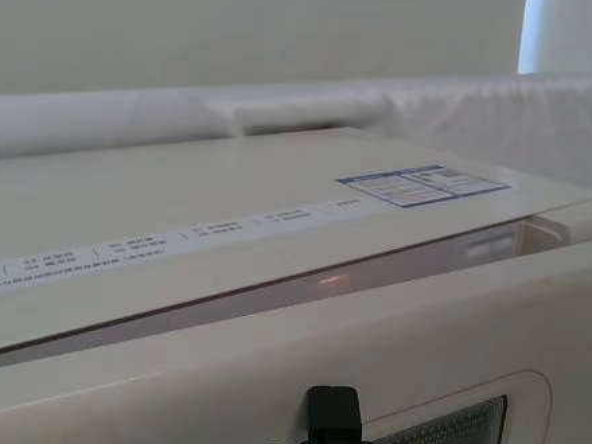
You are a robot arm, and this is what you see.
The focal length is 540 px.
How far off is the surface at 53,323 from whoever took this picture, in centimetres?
17.5
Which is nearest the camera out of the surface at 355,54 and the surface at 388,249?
surface at 388,249
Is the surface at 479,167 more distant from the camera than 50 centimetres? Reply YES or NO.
NO.
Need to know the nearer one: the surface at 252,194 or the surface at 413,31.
surface at 252,194
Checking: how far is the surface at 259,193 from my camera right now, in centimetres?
30.8
